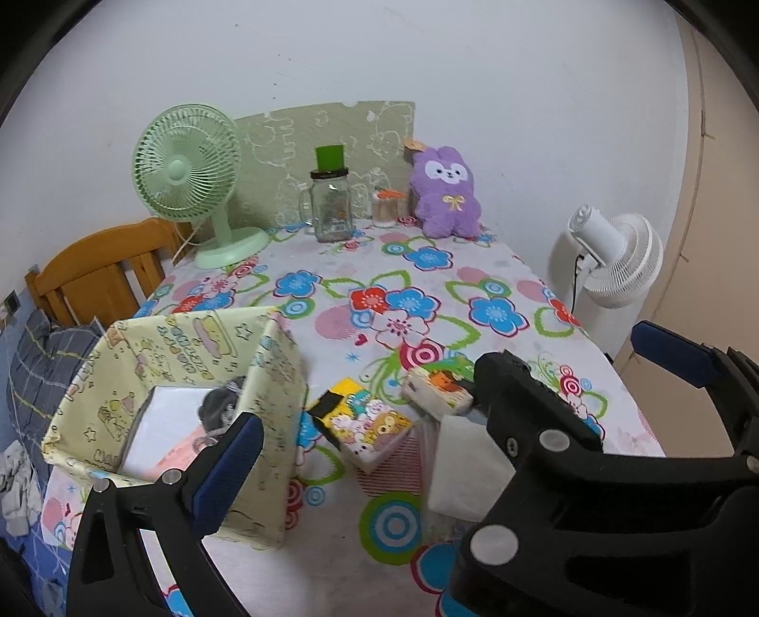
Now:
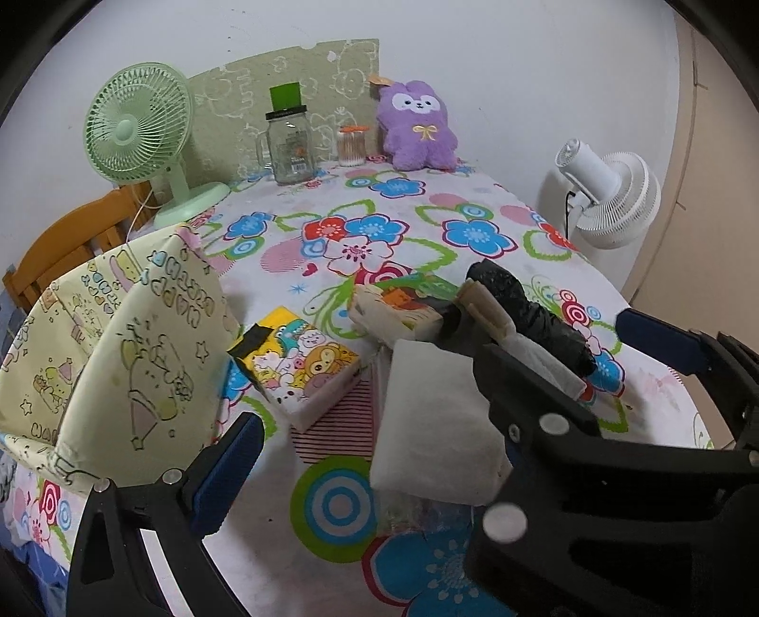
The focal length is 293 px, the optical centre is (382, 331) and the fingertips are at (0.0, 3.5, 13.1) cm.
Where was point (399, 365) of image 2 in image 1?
[445, 432]
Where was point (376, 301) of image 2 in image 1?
[427, 384]
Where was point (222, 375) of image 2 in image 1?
[297, 427]
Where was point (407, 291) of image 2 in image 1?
[446, 374]
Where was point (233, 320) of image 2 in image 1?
[303, 382]
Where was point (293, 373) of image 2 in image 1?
[363, 432]
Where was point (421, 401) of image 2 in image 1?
[461, 455]
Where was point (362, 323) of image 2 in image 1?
[412, 397]
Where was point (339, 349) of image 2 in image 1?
[398, 416]
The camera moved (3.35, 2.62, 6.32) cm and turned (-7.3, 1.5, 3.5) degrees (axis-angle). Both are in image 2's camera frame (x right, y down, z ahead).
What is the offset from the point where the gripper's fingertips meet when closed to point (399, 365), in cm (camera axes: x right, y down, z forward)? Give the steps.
Match in image 1: (445, 432)
Lens distortion: too large to triangulate
Estimated depth ~ 13.0 cm
Right of the camera = (x - centre x) * depth / focal length = (399 - 382) * 13.0 / 293 = 0.8 cm
Down from the camera = (y - centre y) * depth / focal length = (365 - 331) * 13.0 / 293 = 1.5 cm
From the fingertips = (right, down, depth) - fingertips = (0.8, 1.5, 13.0) - (0.0, 3.5, 13.1) = (0.8, -2.0, -0.1) cm
Between the fingers? no
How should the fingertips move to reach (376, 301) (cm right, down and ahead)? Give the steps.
Match in image 1: (427, 384)
Lens distortion: small
With the camera's turn undone = (427, 384) rotated by (7.3, -1.5, -3.5) degrees = (421, 343)
Shift in x = 421 - 376 = 45 px
Pixels from centre = 421 - 382 = 39 px
Depth = (focal length * move right - pixels from centre * move ahead) / shift = (293 * 3.35 - 39 * 6.32) / 45 = (981.55 - 246.48) / 45 = 735.07 / 45 = 16.3 cm
Right of the camera = (x - centre x) * depth / focal length = (376 - 382) * 16.3 / 293 = -0.3 cm
Down from the camera = (y - centre y) * depth / focal length = (301 - 331) * 16.3 / 293 = -1.7 cm
From the fingertips = (right, down, depth) - fingertips = (-0.3, -1.7, 16.3) - (0.0, 3.5, 13.1) = (-0.3, -5.2, 3.2) cm
Between the fingers? no
